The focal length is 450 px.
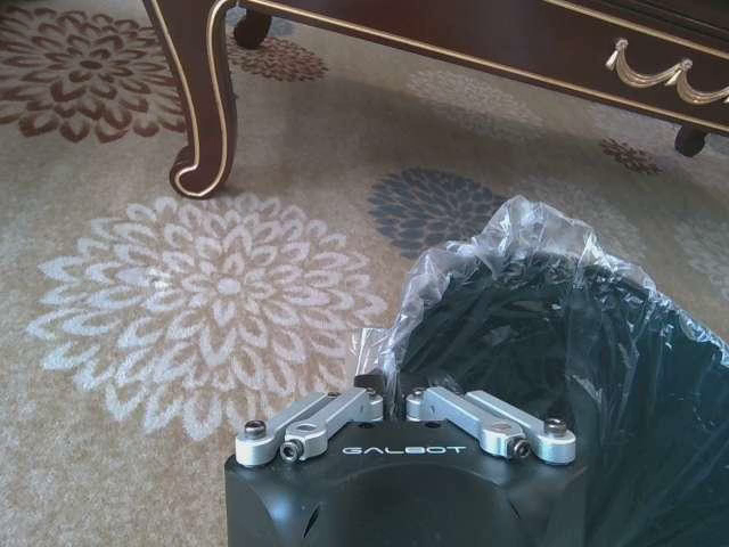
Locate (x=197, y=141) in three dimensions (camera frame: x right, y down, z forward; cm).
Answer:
(-25.1, -20.4, 66.3)

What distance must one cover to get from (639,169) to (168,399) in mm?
1435

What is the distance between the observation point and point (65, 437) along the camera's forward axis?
0.44 metres

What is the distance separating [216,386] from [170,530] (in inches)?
6.00

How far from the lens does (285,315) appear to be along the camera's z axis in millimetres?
615

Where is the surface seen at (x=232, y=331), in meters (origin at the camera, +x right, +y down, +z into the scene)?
(-0.172, 0.066, 0.575)

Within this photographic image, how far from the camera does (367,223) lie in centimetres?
80.5

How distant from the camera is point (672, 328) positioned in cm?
24.8

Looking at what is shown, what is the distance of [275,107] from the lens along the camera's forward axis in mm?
1012

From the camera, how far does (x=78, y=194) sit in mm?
667

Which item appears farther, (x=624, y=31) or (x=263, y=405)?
(x=624, y=31)

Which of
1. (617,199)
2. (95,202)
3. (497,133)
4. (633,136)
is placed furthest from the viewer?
(633,136)

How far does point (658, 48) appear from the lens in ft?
2.00

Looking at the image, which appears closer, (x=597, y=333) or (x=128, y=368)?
(x=597, y=333)

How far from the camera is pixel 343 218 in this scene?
800 mm

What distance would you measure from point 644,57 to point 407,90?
764mm

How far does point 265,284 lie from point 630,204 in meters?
1.00

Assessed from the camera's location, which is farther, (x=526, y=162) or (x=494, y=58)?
(x=526, y=162)

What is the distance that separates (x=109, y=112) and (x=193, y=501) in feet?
2.40

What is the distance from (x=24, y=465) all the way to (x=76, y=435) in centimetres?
4.5

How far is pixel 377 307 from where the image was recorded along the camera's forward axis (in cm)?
67.2

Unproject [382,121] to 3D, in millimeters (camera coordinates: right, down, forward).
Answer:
(38, -390, 1107)

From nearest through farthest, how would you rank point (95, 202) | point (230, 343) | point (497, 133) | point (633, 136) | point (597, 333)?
point (597, 333) < point (230, 343) < point (95, 202) < point (497, 133) < point (633, 136)
